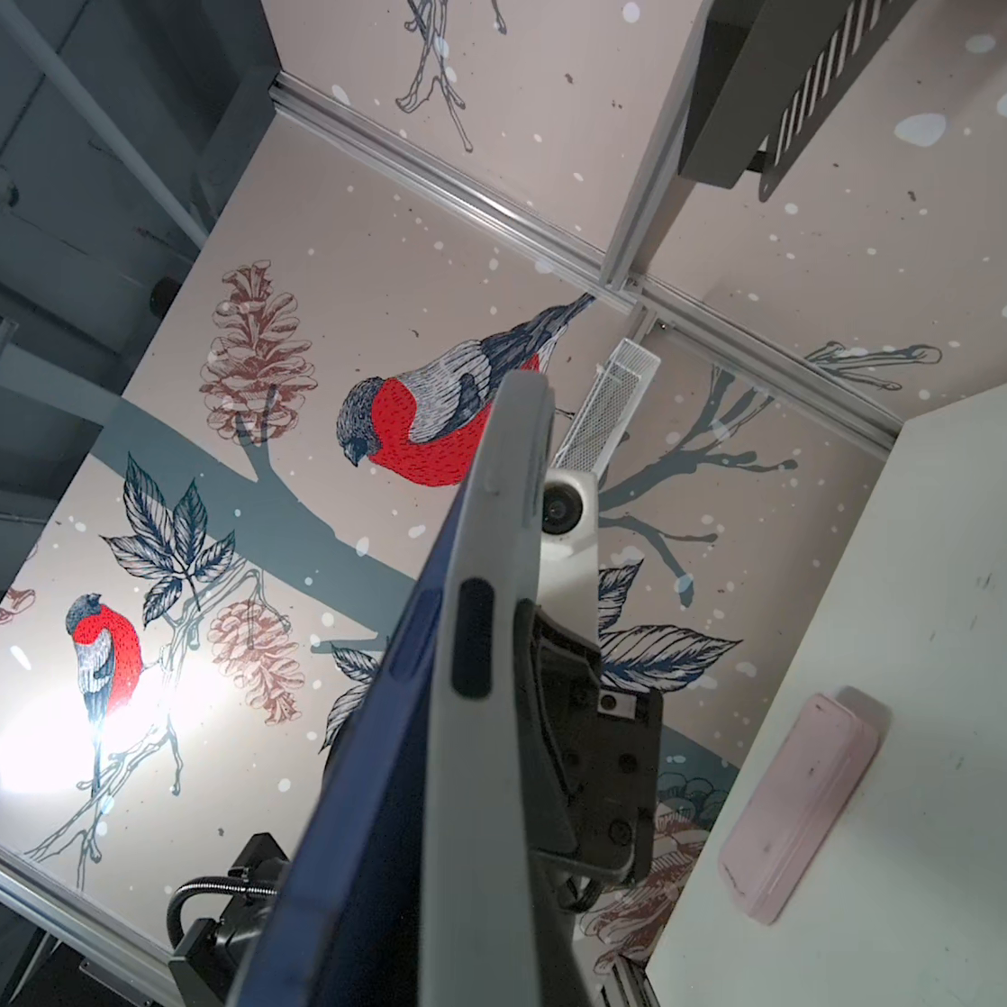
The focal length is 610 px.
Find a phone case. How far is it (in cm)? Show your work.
Position in the image: (829, 748)
Endpoints: (736, 905), (850, 712)
Span in pixels = √((850 − 736)² + (905 − 712)²) = 224 px
Actual span ≈ 20.1 cm
Depth = focal length × actual span / span in pixels = 610 × 20.1 / 224 = 54.7 cm
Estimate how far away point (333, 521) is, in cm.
83.5
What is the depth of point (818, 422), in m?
0.830
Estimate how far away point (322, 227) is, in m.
0.852
